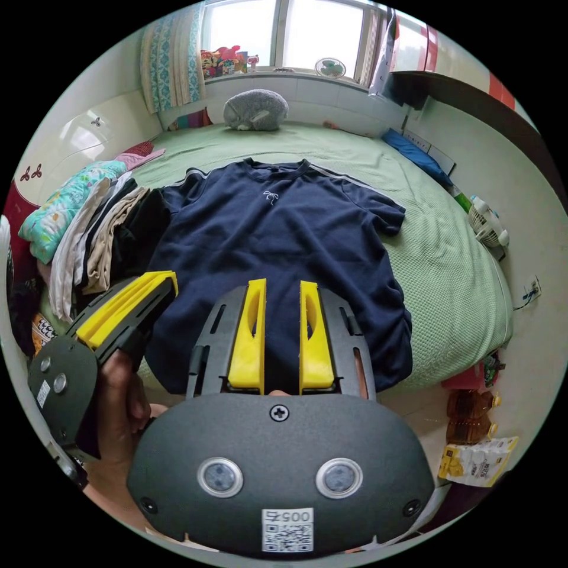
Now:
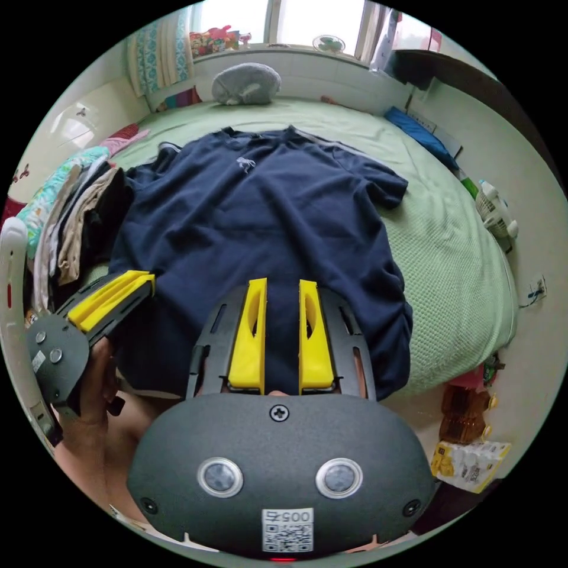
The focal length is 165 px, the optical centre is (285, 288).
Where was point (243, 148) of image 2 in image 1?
[265, 181]
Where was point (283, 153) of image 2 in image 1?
[300, 186]
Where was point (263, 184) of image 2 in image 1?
[288, 216]
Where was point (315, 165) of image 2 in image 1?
[329, 199]
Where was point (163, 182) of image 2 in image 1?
[197, 207]
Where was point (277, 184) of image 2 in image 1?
[300, 216]
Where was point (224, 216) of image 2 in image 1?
[258, 242]
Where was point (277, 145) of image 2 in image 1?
[294, 178]
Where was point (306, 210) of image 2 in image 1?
[325, 240]
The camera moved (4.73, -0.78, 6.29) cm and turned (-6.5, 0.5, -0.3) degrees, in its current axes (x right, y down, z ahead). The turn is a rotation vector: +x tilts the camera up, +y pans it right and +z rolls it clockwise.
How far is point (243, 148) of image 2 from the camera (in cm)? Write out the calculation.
Match in image 1: (265, 181)
Lens distortion: too large to triangulate
Depth: about 32.9 cm
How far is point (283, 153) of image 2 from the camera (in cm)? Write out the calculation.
Match in image 1: (300, 186)
Lens distortion: too large to triangulate
Depth: about 33.6 cm
